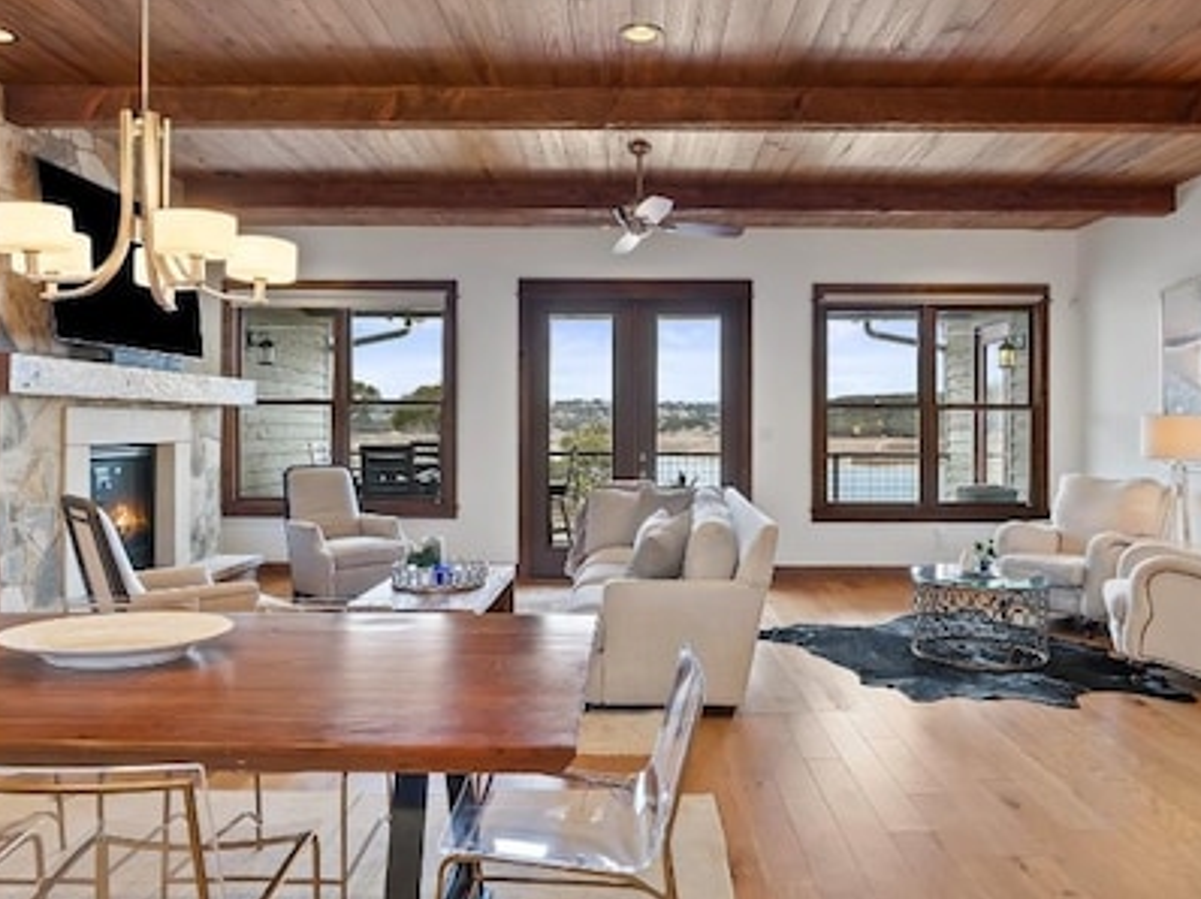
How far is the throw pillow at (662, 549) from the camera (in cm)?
451.6
